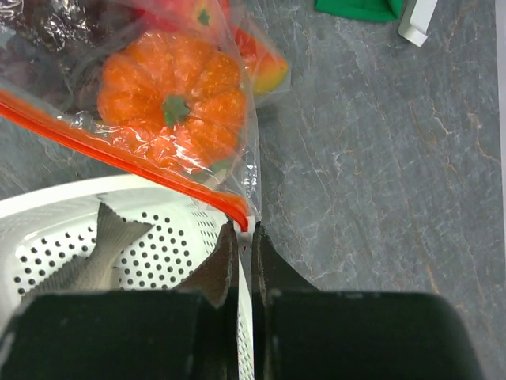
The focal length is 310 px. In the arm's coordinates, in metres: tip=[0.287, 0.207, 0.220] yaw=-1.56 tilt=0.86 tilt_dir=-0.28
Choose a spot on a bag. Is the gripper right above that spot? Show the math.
Bag: at (146, 98)
Going straight down, the gripper lands at: (193, 202)
Gap right in the image ≈ -0.045 m
Gap up in the image ≈ 0.065 m
Image right, in the arm's axes = (cos(yaw), sin(yaw)) = (cos(-1.56), sin(-1.56)) = (0.011, -1.000)
Image up, in the arm's axes = (-sin(yaw), cos(yaw)) = (1.000, 0.011)
Move = gap right * image right + gap up * image up = -0.045 * (0.011, -1.000) + 0.065 * (1.000, 0.011) = (0.065, 0.046) m
New position = tip + move = (0.287, 0.207) + (0.065, 0.046) = (0.352, 0.253) m
Length of the move = sqrt(0.065^2 + 0.046^2) = 0.080 m
Lined up (within 0.02 m)? 0.080 >= 0.02, so no
